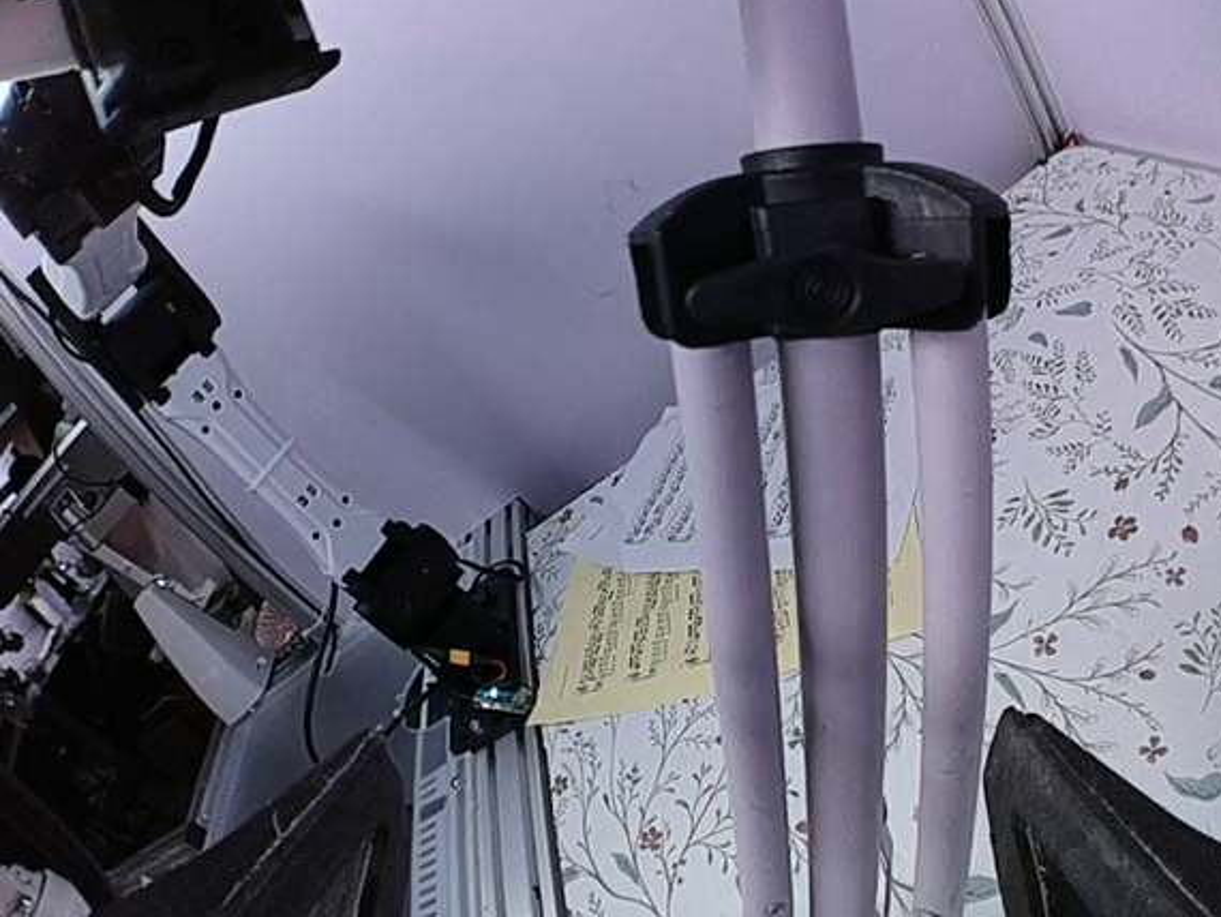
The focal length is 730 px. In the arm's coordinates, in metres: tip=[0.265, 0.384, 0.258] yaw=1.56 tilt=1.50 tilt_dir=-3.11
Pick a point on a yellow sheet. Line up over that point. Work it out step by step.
Yellow sheet: pixel (630, 650)
Going straight down, the gripper lands at: (829, 867)
Gap right in the picture ≈ -0.200 m
Gap up in the picture ≈ 0.285 m
Picture right, in the arm's axes = (cos(yaw), sin(yaw)) = (cos(1.56), sin(1.56)) = (0.011, 1.000)
Picture up, in the arm's axes = (-sin(yaw), cos(yaw)) = (-1.000, 0.011)
Move = gap right × picture right + gap up × picture up = -0.200 × (0.011, 1.000) + 0.285 × (-1.000, 0.011) = (-0.287, -0.197) m
New position = tip + move = (0.265, 0.384) + (-0.287, -0.197) = (-0.022, 0.187) m
Length of the move = √((-0.287)² + (-0.197)²) = 0.348 m
Lined up already (within 0.02 m)? 0.348 ≥ 0.02, so no
